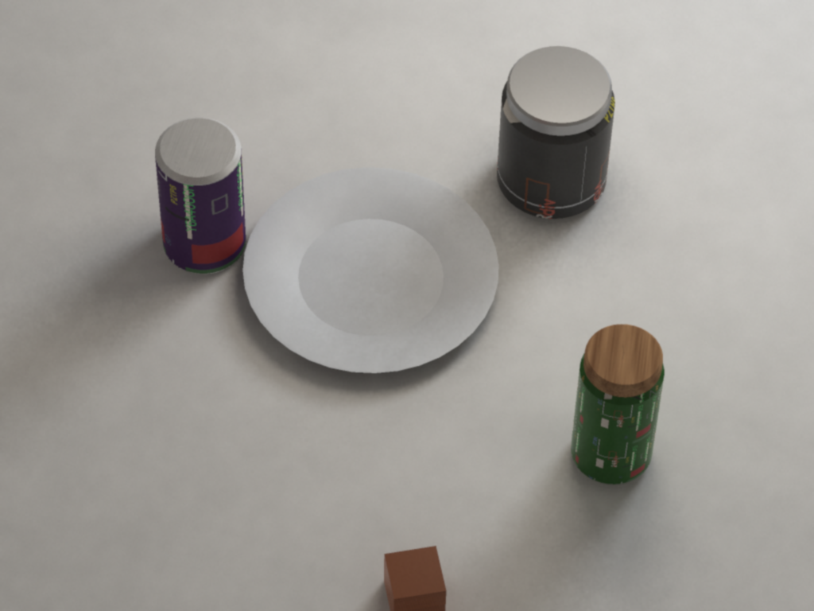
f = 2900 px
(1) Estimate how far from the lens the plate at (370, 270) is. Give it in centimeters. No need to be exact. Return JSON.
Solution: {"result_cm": 229}
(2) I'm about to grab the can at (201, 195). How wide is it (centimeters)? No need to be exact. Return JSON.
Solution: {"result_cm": 6}
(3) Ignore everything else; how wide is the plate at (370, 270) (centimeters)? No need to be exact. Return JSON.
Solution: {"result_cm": 20}
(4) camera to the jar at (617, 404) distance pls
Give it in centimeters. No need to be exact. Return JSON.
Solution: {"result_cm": 209}
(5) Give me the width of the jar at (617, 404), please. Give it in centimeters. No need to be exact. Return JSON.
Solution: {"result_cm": 6}
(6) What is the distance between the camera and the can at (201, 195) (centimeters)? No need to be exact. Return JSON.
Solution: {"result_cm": 221}
